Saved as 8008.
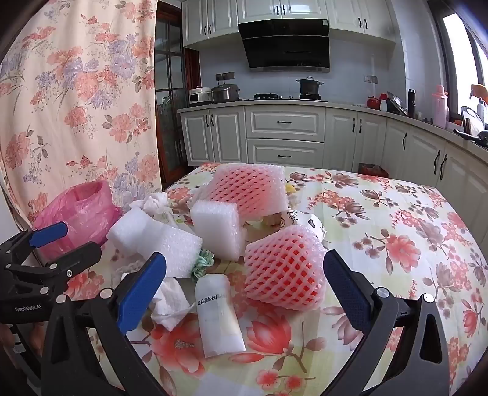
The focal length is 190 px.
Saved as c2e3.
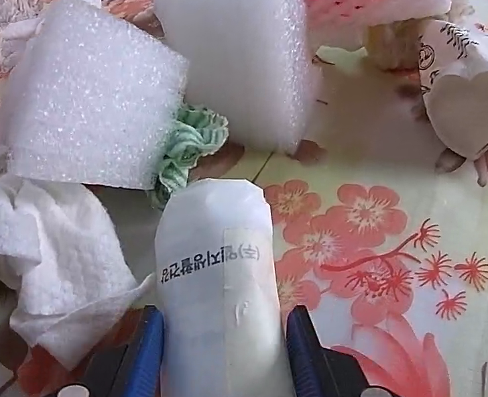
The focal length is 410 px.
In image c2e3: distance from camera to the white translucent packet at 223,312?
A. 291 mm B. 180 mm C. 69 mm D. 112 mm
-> D
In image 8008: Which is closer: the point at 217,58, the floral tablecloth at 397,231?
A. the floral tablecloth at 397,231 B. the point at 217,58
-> A
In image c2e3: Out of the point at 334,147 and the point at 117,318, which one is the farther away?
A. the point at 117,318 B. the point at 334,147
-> B
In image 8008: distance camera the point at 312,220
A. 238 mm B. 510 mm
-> A
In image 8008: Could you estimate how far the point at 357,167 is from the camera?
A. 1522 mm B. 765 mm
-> A
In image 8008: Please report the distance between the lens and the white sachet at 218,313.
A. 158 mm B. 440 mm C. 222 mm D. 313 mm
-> A
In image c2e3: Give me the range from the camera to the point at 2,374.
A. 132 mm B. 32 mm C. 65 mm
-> A
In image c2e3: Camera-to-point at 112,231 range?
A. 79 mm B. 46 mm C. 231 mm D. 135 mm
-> D
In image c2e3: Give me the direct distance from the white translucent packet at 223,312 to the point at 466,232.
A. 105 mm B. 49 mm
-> A
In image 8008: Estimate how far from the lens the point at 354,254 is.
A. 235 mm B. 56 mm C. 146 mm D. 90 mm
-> A
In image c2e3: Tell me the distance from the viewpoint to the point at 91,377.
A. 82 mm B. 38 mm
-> A
